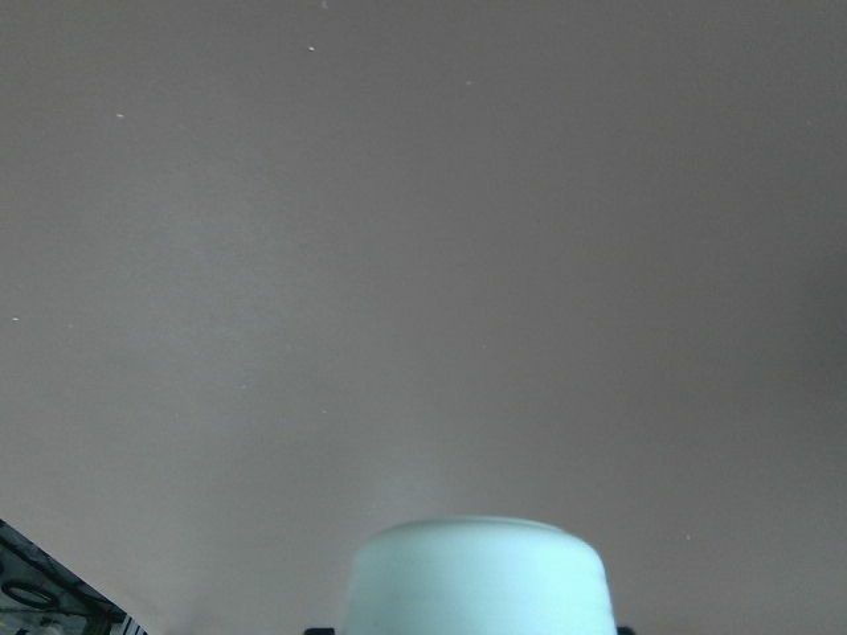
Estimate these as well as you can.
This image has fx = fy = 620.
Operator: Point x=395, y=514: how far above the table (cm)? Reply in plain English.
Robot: Measured up from the table, point x=395, y=514 is at 0 cm.
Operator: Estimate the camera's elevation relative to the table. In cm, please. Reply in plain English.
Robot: The camera is 27 cm above the table.
